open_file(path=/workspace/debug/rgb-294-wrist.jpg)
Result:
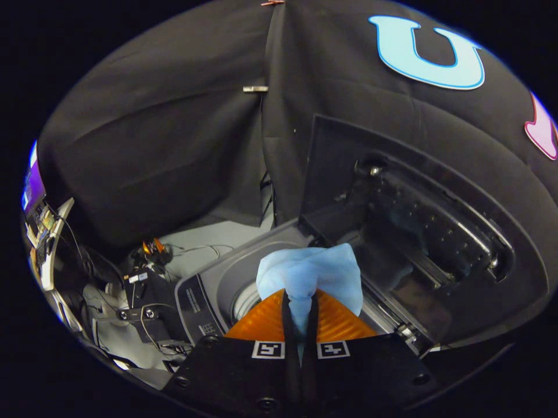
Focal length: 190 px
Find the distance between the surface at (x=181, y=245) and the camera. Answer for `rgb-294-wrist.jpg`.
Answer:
approximately 89.0 cm
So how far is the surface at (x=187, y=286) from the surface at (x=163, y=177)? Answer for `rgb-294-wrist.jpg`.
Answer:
approximately 71.4 cm
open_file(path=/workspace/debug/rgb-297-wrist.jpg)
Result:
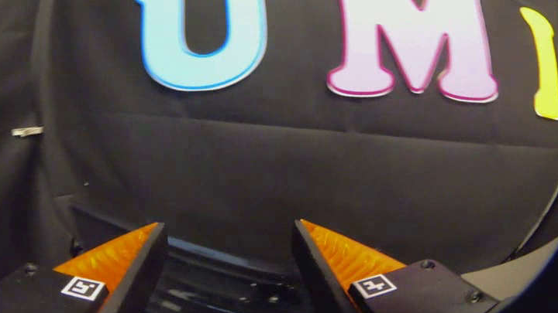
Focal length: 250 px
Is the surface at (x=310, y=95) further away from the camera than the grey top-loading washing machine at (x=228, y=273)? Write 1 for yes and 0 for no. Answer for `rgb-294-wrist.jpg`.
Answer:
1
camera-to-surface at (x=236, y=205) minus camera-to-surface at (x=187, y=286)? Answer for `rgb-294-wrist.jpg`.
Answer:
approximately 75.3 cm
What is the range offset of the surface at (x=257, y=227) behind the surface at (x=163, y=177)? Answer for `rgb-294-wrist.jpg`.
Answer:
approximately 17.5 cm
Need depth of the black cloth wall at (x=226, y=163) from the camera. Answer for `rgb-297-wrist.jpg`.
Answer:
approximately 52.3 cm
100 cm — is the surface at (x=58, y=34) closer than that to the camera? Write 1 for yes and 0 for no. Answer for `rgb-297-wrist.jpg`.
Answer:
1
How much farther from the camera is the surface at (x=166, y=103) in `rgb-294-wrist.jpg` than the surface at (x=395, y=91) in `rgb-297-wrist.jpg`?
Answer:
11.2 cm
